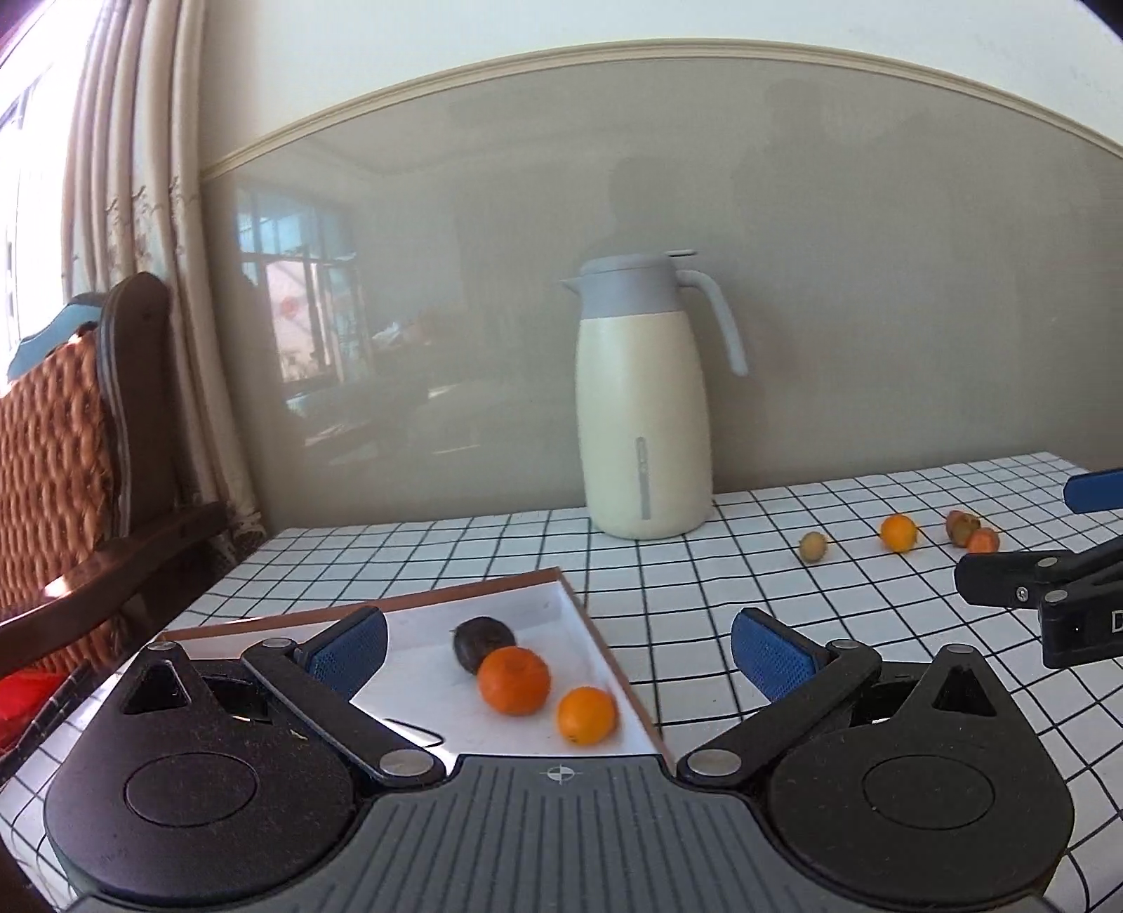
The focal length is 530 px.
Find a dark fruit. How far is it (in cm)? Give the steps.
Location: (477, 638)
Opposite edges: (456, 658), (502, 623)
Size in pixels = sqrt((502 - 456)^2 + (658 - 623)^2) = 58 px
True size: about 3.8 cm
Distance from the camera = focal length * true size / size in pixels = 530 * 3.8 / 58 = 34.7 cm
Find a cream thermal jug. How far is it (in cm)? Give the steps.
Location: (641, 391)
Opposite edges: (649, 255), (675, 533)
Size in pixels = sqrt((675 - 649)^2 + (533 - 255)^2) = 279 px
True size: about 26.3 cm
Distance from the camera = focal length * true size / size in pixels = 530 * 26.3 / 279 = 50.0 cm
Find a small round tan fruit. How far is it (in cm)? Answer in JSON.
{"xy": [813, 546], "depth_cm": 40.5}
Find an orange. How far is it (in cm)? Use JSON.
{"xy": [512, 676], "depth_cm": 28.2}
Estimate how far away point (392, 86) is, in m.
0.500
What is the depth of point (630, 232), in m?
0.544
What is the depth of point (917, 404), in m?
0.564
